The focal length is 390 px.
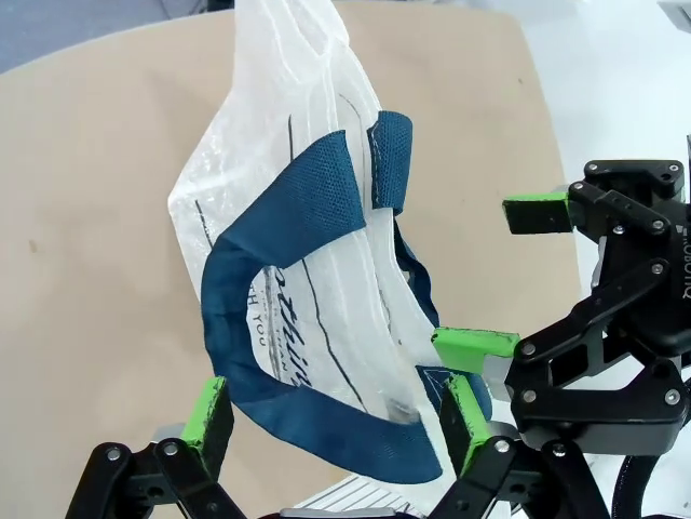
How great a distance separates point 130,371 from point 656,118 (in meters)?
1.139

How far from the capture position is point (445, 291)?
523 mm

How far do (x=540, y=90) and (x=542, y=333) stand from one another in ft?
2.196

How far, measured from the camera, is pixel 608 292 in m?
0.115

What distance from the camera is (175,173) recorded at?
355 mm

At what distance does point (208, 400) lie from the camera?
0.383ft

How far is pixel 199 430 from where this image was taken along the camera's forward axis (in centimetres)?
10.4

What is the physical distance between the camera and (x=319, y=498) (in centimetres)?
46.3

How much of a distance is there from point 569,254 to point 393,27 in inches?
20.66

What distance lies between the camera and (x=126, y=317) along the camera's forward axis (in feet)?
1.118

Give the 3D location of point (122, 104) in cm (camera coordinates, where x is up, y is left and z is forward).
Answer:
(16.0, 22.1, 32.2)

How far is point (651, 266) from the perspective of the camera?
0.111 m

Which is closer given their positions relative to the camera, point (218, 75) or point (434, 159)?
point (218, 75)

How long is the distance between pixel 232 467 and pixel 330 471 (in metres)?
0.132

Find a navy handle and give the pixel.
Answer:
[286, 211]

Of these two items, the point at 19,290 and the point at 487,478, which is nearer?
the point at 487,478

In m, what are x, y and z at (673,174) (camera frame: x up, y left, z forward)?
(0.043, -0.157, 0.136)
